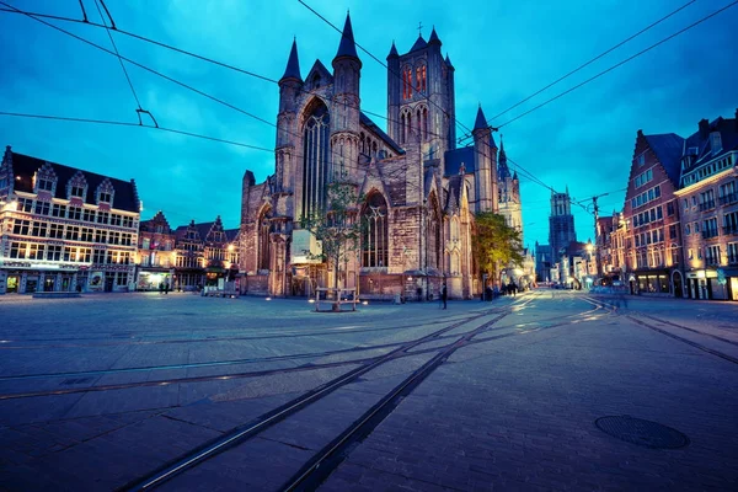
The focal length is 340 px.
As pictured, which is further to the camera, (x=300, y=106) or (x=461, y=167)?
(x=461, y=167)

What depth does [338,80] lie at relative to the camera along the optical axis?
3247cm

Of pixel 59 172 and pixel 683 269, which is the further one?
pixel 59 172

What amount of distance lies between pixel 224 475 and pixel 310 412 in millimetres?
1305

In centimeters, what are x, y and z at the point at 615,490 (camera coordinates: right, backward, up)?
(159, -221, -157)

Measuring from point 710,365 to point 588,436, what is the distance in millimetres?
4560

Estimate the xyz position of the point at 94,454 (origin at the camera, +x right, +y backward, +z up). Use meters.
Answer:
(-2.12, -2.65, -1.61)

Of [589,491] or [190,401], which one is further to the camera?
[190,401]

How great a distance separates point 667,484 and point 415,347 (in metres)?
5.24

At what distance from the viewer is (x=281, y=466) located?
2.48 metres

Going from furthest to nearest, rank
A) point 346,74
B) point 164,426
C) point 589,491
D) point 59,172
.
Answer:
point 59,172 → point 346,74 → point 164,426 → point 589,491

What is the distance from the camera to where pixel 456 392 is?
426cm

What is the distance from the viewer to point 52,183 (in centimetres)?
3984

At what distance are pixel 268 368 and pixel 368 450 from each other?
123 inches

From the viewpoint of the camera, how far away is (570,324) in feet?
38.6

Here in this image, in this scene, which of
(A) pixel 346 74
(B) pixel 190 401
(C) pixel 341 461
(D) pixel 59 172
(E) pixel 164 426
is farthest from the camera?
(D) pixel 59 172

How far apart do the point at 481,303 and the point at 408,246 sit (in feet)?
23.0

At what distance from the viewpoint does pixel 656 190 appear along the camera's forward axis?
37.3m

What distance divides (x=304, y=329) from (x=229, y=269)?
56524 millimetres

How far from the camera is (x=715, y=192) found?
29.8 m

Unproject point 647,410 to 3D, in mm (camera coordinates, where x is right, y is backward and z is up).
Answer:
(2989, -3684, -1762)

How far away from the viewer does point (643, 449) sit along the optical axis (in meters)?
2.78

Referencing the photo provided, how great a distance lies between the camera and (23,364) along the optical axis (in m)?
5.51
